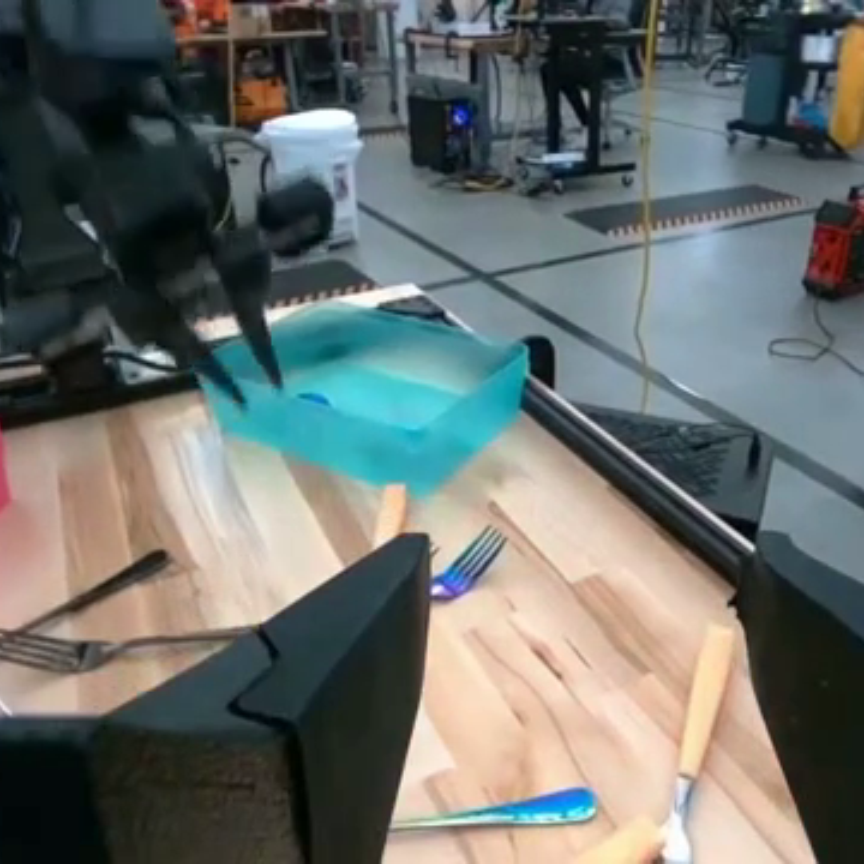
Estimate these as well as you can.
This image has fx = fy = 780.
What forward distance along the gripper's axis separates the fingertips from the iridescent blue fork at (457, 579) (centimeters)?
The iridescent blue fork at (457, 579): 37.7 centimeters.
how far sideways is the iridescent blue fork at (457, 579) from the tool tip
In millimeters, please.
Just about 47 millimeters left.
